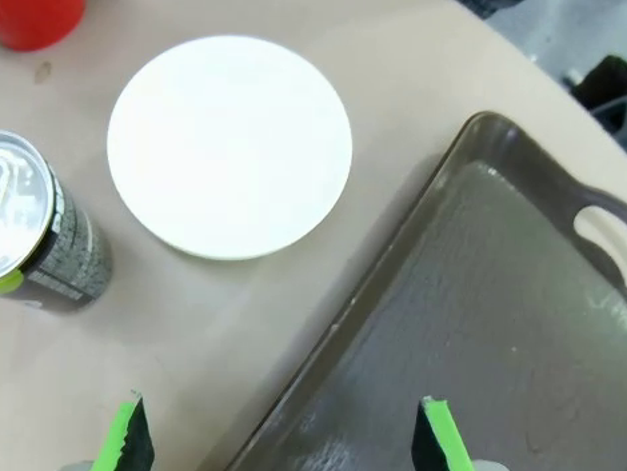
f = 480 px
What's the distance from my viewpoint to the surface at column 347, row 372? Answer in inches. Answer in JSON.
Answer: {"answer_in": 9.8}
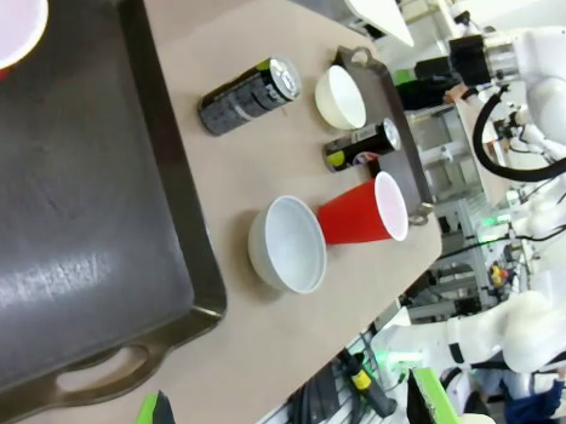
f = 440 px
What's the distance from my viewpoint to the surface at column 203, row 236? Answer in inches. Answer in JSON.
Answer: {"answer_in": 16.3}
